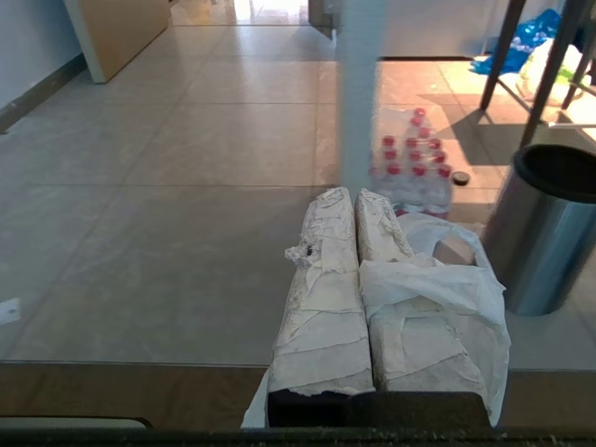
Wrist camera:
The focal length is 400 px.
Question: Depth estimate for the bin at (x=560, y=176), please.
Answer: 33.7 inches

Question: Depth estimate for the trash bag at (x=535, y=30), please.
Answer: 77.2 inches

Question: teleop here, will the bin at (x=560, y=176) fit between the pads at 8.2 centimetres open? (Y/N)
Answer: N

